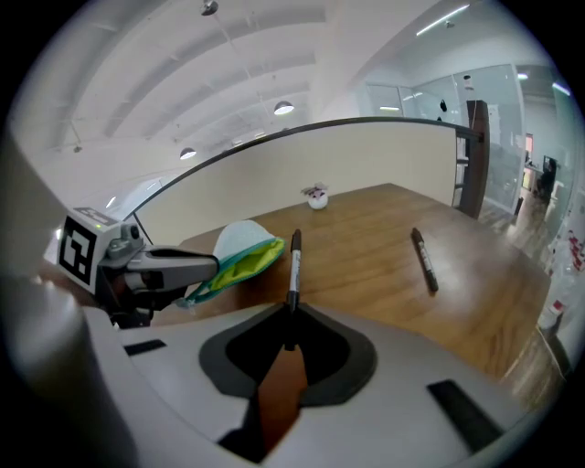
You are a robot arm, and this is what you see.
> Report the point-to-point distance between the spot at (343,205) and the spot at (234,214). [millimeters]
~422 mm
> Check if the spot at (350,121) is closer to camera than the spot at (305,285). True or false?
False
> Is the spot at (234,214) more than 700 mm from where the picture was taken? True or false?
False
